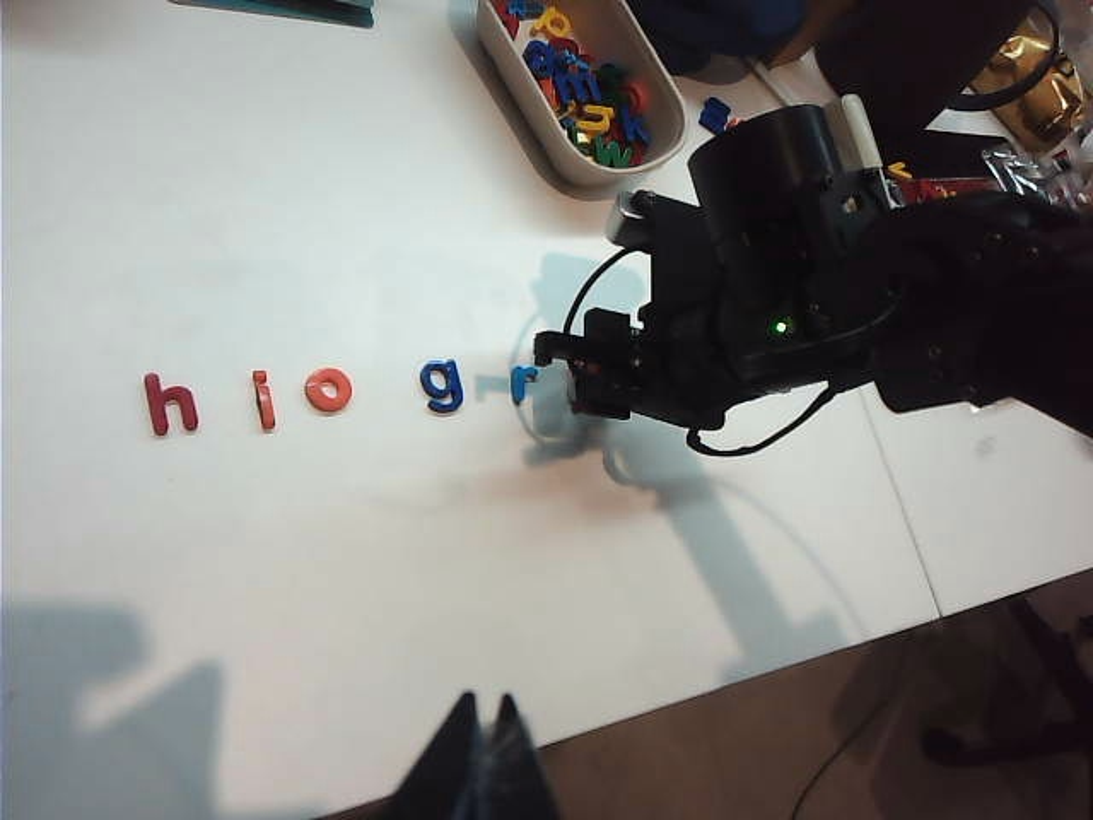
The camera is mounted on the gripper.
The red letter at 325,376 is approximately 24 millimetres in width.
